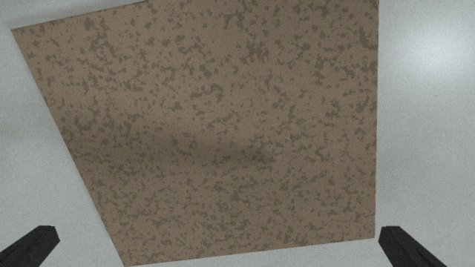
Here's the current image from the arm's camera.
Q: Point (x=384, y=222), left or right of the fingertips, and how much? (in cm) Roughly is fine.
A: right: 11 cm
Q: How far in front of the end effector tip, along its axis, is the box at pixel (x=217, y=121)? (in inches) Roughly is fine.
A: about 2 in
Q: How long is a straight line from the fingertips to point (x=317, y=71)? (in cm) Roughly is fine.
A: about 8 cm
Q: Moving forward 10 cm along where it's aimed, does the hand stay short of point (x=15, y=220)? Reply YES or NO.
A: NO
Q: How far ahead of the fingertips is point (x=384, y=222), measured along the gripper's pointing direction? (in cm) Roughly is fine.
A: about 7 cm
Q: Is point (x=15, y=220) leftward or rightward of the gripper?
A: left
